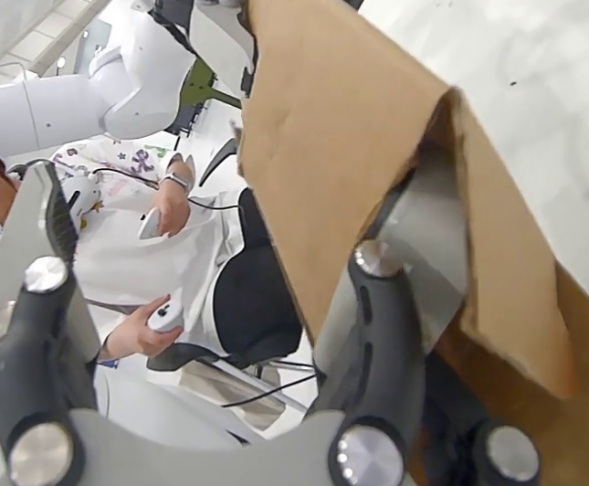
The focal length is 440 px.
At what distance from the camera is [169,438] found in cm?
46.5

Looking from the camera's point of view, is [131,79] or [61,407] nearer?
[61,407]

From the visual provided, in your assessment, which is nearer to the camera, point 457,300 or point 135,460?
point 135,460

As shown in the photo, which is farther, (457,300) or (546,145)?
(546,145)

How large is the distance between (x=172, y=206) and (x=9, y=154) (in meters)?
0.440

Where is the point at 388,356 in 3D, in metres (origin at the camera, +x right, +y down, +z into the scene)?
(0.015, 0.017, 0.076)

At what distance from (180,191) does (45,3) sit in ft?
20.063

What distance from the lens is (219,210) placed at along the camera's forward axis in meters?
0.964

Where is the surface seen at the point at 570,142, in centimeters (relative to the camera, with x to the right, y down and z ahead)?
(14.5, -5.3, 23.7)

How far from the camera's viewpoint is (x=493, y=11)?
30.9cm

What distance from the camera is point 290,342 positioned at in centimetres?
88.4

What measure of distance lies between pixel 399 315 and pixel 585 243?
186 mm

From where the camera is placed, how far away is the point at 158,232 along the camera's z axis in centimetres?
89.8

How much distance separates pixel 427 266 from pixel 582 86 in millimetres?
216

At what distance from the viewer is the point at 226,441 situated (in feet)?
1.673

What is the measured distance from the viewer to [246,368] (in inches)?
38.62

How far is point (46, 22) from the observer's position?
502.8 cm

